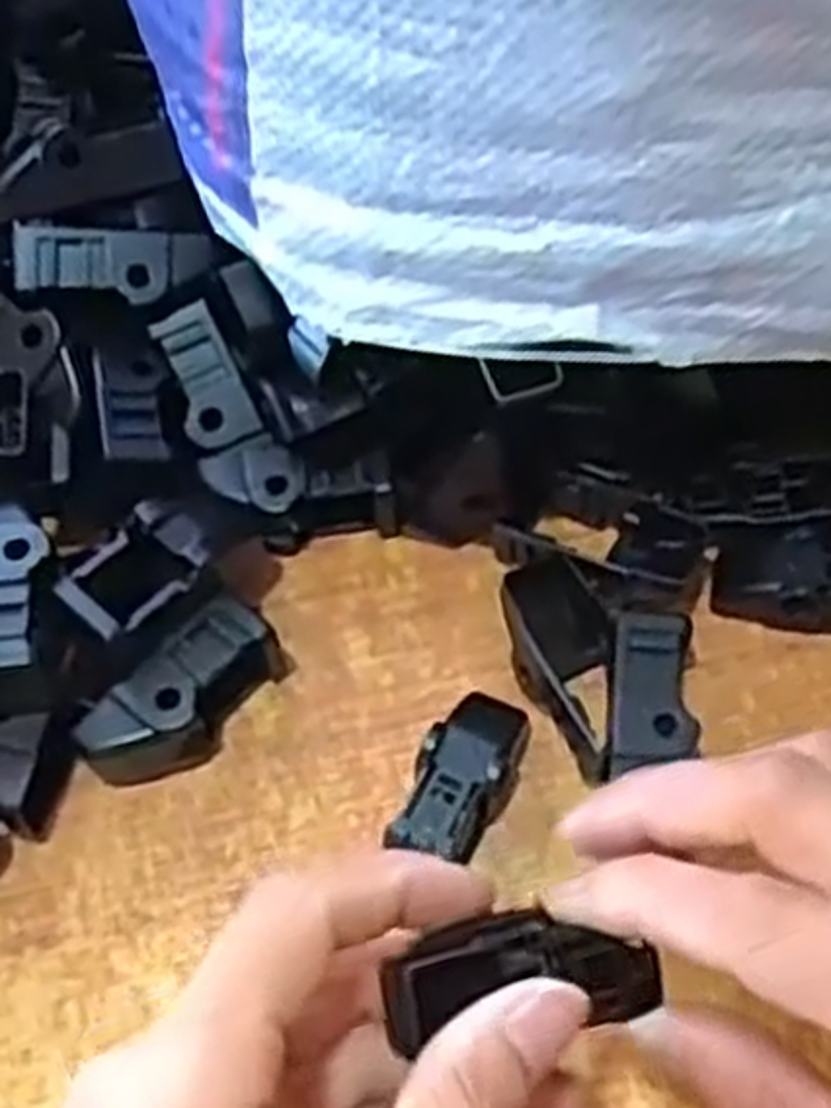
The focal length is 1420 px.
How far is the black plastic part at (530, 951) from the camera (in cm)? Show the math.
Edges: (381, 997), (656, 951)
Real span ≈ 4.9 cm
Span in the image = √((656 − 381)² + (997 − 951)²) = 279 px
Depth = focal length × real span ÷ span in the image = 1420 × 4.9 ÷ 279 = 24.9 cm
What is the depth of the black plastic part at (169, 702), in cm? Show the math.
Edges: (97, 776), (267, 620)
Real span ≈ 5.3 cm
Span in the image = √((267 − 97)² + (776 − 620)²) = 231 px
Depth = focal length × real span ÷ span in the image = 1420 × 5.3 ÷ 231 = 32.6 cm
